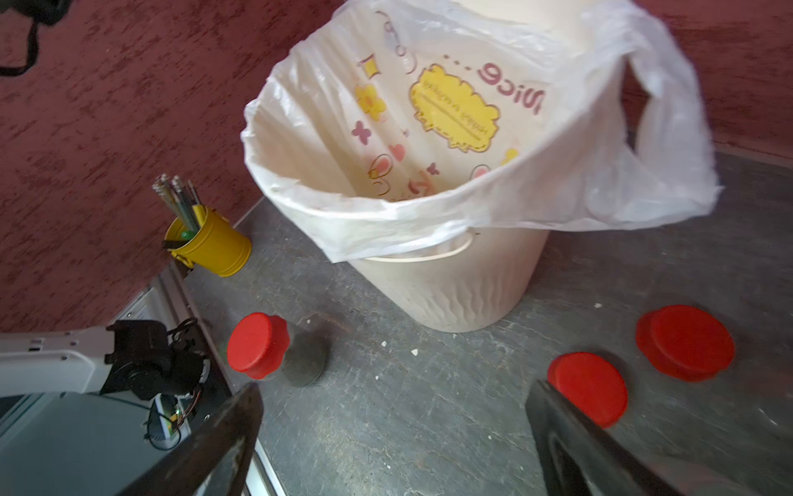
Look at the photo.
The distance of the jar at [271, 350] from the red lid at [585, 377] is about 347 mm.
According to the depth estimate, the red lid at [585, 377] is 296 mm from the camera.
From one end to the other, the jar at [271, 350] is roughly 134 mm.
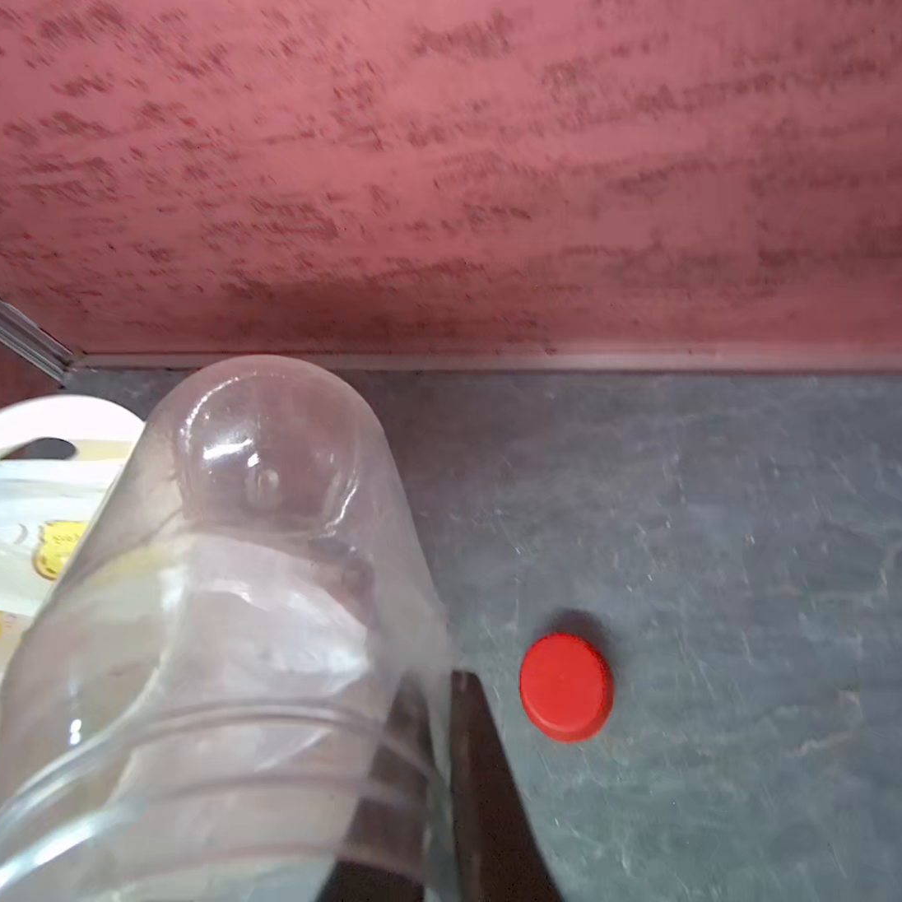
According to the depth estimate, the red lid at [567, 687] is 413 mm from the camera.
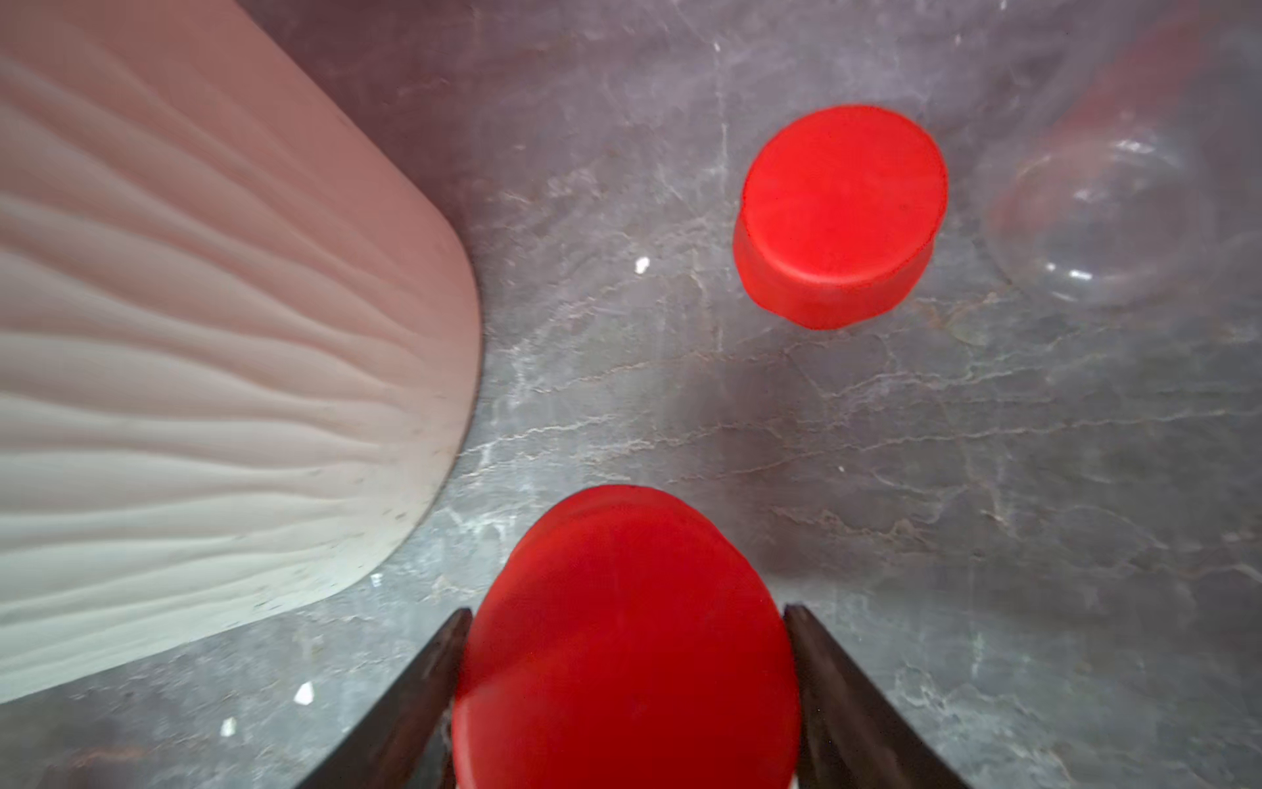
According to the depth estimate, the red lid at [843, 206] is 147 mm from the camera.
